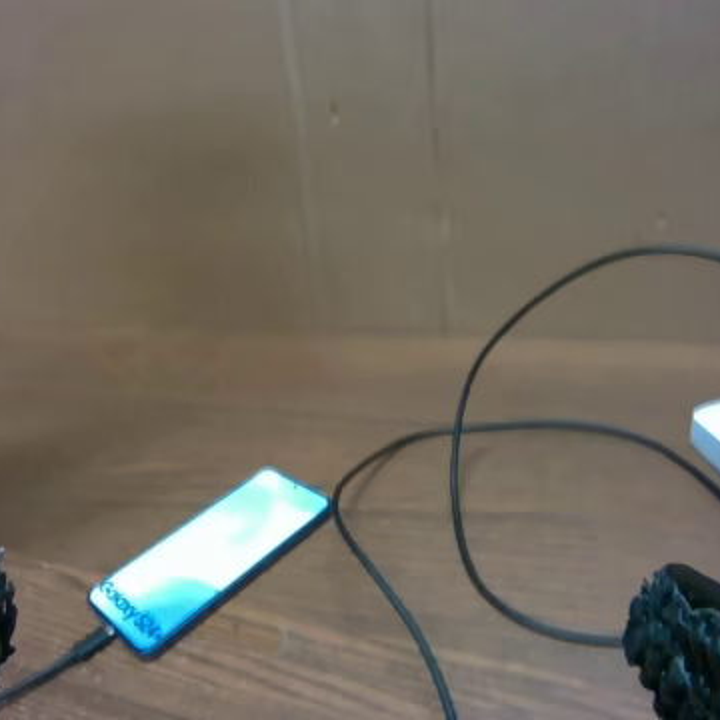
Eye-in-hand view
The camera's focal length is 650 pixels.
Suppose the image is cut in two down the middle and only the right piece is saved. Is the phone in the saved piece?
A. yes B. no
B
Would panning the wrist camera slightly left bring the phone nearer the image centre?
A. no B. yes
B
